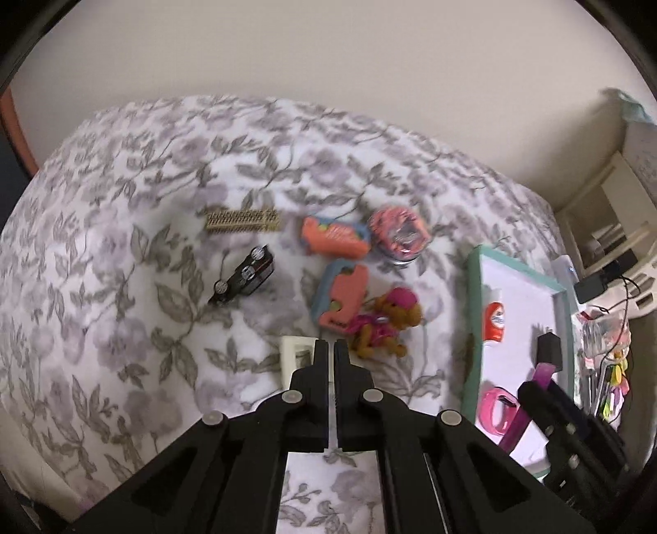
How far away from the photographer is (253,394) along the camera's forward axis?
0.198 m

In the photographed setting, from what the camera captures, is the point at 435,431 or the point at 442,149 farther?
the point at 442,149

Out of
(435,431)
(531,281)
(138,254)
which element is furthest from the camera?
(531,281)

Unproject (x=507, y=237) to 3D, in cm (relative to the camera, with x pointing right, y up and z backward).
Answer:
(30.1, 7.5, -34.0)

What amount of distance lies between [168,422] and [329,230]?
0.247m

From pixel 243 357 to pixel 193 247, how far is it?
0.130 metres

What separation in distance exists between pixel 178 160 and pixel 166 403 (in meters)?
0.318

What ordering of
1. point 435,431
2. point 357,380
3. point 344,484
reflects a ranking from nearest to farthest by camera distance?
point 435,431 < point 357,380 < point 344,484

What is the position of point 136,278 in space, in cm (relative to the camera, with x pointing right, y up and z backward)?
(-20.6, 0.4, -21.5)

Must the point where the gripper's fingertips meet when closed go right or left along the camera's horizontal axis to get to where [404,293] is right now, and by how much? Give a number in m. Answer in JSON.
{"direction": "right", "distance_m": 0.070}

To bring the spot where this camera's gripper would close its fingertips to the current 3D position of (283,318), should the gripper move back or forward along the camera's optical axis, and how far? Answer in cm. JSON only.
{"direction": "forward", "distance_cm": 10.0}

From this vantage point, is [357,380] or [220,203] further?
[220,203]

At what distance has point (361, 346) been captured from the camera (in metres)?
0.207

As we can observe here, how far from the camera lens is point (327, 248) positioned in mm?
252

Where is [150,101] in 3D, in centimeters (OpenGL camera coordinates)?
(-41.3, 42.1, -36.0)

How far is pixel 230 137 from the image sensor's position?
1.055 feet

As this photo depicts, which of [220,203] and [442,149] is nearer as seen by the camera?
[220,203]

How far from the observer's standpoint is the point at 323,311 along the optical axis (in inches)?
8.70

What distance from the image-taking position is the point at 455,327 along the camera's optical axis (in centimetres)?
25.6

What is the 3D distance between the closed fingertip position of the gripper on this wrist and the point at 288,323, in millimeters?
105

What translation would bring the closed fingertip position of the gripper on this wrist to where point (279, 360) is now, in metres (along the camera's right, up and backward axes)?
(-0.043, -0.035, -0.084)

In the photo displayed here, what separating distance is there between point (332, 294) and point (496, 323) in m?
0.194

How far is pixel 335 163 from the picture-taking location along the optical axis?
0.323 m

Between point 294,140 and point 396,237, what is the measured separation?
0.720 feet

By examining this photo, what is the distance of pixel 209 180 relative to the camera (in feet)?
0.923

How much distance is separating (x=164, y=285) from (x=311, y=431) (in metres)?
0.225

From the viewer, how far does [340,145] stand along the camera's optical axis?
34.4cm
